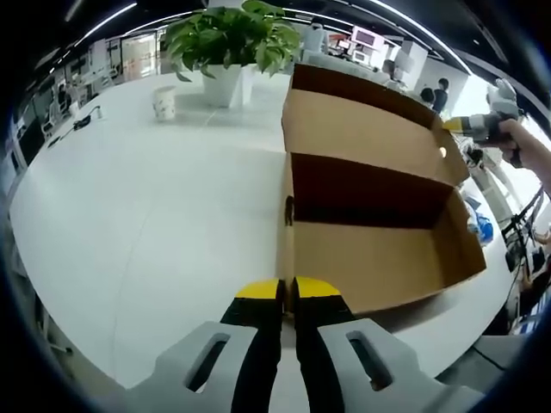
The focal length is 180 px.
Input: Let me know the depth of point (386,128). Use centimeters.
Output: 24.0 centimeters
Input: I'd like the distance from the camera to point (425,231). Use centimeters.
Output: 23.9 centimeters
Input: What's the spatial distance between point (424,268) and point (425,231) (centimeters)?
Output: 7.0 centimeters
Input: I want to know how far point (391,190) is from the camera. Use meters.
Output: 0.212 meters
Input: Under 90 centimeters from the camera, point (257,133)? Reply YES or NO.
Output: YES
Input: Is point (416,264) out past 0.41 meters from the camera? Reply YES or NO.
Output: NO
